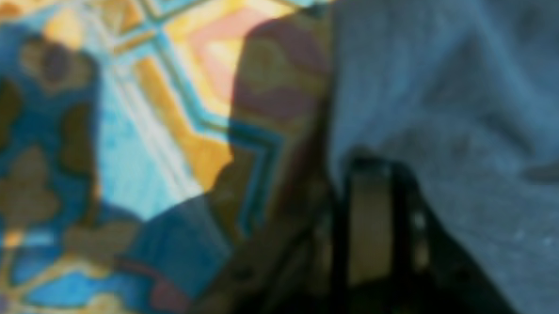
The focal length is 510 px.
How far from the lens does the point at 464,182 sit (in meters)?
0.124

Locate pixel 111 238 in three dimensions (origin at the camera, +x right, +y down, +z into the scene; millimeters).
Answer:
(-36, 18, 119)

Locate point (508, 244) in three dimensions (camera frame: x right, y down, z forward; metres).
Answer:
(0.061, 0.023, 0.128)

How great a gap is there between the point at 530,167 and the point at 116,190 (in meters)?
0.101

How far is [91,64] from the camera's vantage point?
115 mm

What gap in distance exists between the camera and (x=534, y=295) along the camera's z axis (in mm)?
131

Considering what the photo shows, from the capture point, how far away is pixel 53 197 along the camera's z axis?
11.6cm

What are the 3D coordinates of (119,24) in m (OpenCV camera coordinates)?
(-0.031, -0.026, 0.115)

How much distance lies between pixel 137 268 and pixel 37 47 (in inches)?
1.94

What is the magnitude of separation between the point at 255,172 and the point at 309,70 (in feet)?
0.088

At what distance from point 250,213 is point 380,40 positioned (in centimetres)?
5.0

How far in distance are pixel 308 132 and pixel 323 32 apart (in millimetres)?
23

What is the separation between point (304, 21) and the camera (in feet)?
0.401

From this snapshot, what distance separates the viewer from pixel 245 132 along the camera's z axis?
0.122 m

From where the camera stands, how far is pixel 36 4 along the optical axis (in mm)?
112

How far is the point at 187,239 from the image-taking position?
122 mm

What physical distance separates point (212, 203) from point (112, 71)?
0.034 m

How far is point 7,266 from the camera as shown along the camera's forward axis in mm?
115
